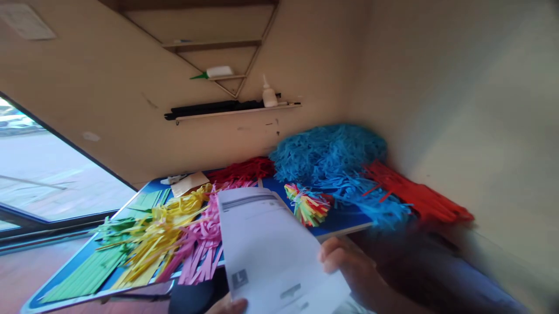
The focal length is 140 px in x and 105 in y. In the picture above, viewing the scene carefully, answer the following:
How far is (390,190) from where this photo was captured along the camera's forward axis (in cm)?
52.7

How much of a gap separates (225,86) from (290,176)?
604 mm

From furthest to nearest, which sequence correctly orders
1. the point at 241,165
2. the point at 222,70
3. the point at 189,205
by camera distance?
the point at 241,165 → the point at 189,205 → the point at 222,70

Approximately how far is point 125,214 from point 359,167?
3.340ft

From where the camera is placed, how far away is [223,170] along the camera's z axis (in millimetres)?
769

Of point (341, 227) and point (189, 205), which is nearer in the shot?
point (341, 227)

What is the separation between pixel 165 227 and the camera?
17.72 inches

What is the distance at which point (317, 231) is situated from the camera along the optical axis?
16.23 inches

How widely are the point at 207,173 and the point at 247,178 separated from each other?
0.841ft

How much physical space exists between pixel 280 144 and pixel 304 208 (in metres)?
0.41

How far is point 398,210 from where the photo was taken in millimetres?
435

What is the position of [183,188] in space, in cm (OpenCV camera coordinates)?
(-48.0, 20.3, 66.4)

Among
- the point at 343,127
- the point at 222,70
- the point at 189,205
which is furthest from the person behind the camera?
the point at 343,127

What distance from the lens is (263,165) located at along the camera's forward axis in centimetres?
75.5

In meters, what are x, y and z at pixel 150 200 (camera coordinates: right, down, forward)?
(-0.598, 0.263, 0.621)

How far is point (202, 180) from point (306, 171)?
0.52m

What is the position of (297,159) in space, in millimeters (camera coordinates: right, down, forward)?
(67, 15, 663)

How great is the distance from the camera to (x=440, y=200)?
1.484 ft

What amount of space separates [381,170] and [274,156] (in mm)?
518

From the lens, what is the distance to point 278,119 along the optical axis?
2.398 feet

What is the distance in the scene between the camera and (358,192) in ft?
1.73

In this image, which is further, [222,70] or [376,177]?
[376,177]

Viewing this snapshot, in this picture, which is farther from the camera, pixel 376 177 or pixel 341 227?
pixel 376 177
